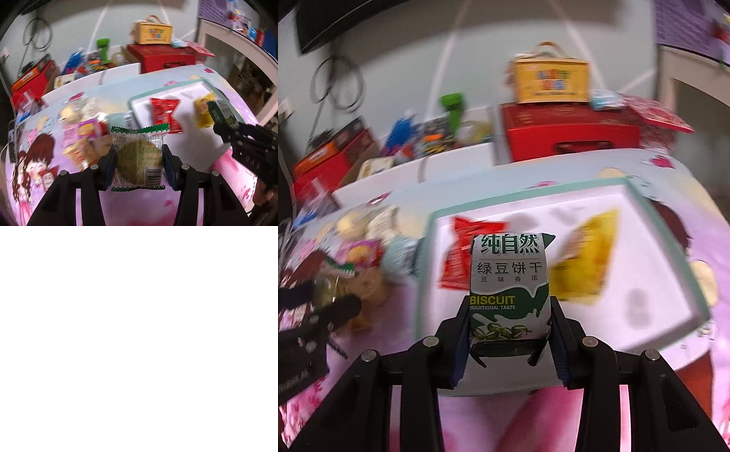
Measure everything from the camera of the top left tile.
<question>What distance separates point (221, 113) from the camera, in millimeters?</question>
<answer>Looks like 122 mm.</answer>
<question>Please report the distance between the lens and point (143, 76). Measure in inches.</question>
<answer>I'd say 15.0 in.</answer>
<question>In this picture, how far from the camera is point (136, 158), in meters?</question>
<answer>Somewhere near 0.097 m.</answer>
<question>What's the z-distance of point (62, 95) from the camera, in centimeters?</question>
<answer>It's about 32.1 cm away.</answer>
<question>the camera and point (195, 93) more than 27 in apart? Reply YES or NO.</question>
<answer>NO</answer>
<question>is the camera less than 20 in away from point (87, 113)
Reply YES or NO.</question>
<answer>YES</answer>
